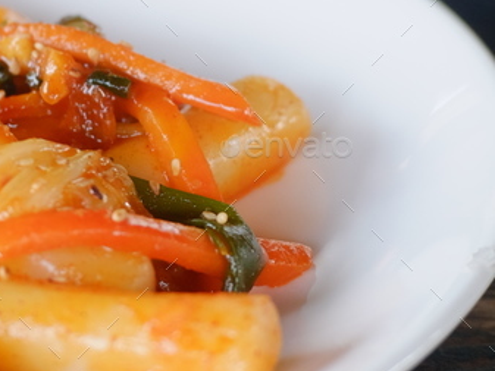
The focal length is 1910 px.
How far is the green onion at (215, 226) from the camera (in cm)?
37.5
